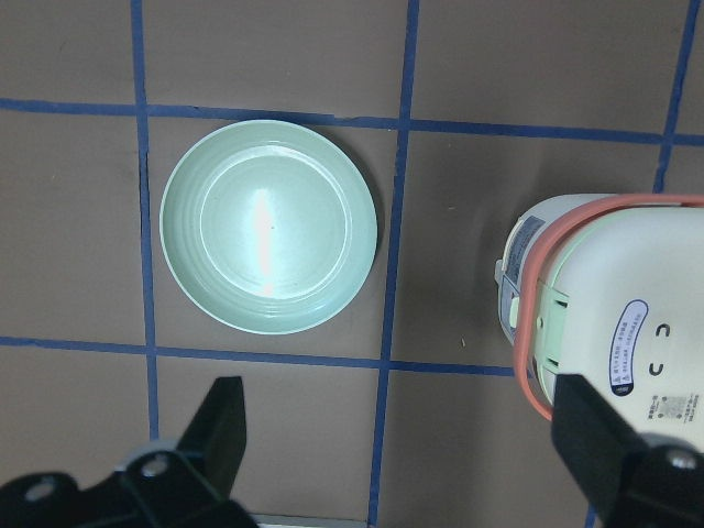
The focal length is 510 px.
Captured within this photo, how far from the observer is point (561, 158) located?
0.476 m

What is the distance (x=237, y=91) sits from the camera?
473 millimetres

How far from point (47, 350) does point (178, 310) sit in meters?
0.145

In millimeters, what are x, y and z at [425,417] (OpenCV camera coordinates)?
(72, 156, 526)

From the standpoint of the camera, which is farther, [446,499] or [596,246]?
[446,499]

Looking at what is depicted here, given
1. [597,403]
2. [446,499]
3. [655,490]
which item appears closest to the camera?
[655,490]

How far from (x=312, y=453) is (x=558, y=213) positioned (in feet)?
1.124

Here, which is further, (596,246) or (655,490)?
(596,246)

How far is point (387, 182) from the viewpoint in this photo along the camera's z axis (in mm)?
484

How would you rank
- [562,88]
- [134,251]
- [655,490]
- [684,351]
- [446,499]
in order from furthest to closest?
[446,499], [134,251], [562,88], [684,351], [655,490]

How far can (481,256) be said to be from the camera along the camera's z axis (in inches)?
19.45

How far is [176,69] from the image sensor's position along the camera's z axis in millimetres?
471

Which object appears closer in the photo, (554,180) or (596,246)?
(596,246)

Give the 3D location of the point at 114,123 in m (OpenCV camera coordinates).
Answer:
(-0.226, -0.134, 0.481)

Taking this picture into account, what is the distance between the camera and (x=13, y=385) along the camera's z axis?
0.531 m

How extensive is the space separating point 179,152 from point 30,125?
0.475 feet

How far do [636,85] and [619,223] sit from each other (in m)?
0.221

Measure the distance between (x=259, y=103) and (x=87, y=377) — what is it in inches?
13.00

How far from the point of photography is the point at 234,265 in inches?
19.66

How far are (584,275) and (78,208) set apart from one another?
1.486 feet

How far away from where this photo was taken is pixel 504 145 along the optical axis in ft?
1.561

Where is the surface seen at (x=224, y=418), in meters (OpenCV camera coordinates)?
(-0.032, 0.037, 0.124)

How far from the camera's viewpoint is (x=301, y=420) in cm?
53.0
